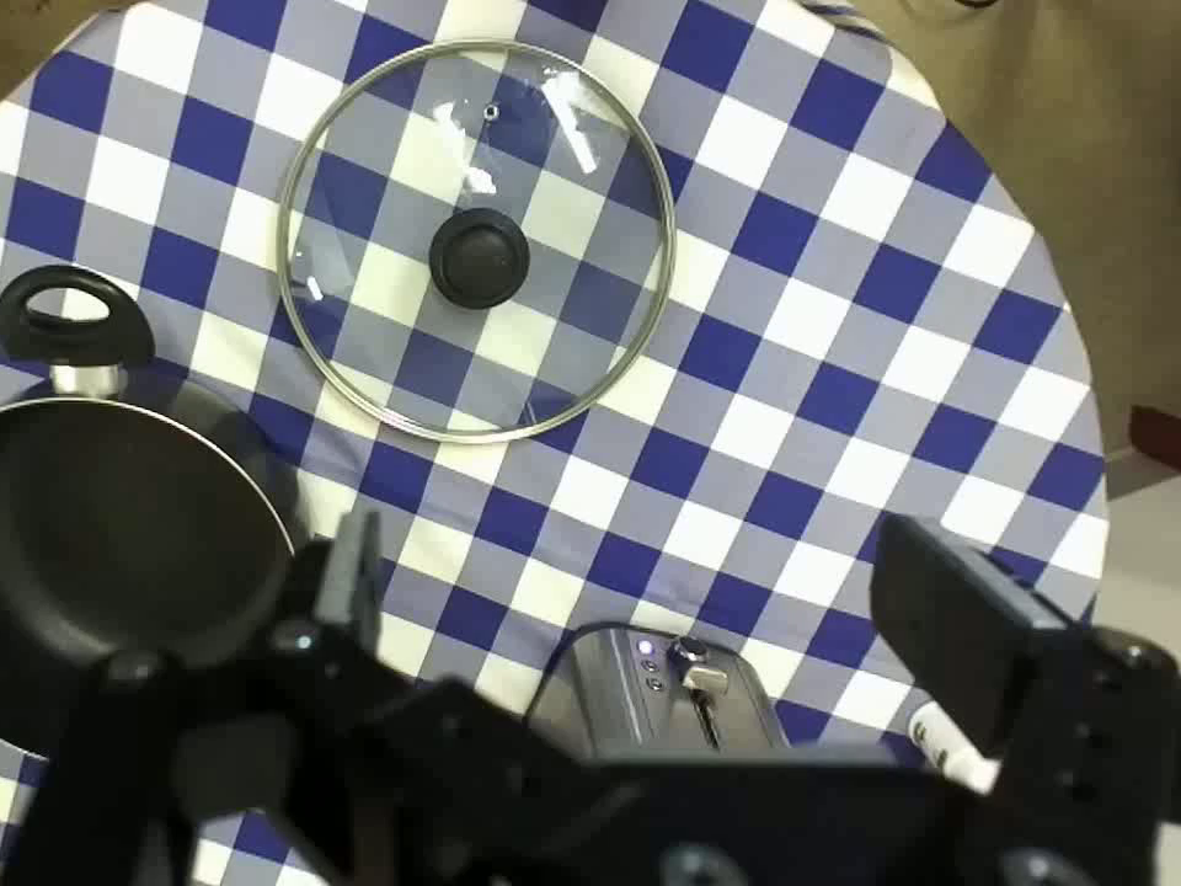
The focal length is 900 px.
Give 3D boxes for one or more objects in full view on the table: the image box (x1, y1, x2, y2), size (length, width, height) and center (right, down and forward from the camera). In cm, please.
- glass pot lid: [277, 41, 675, 443], [24.3, 24.1, 2.9], [-7.2, -11.6, 55.6] cm

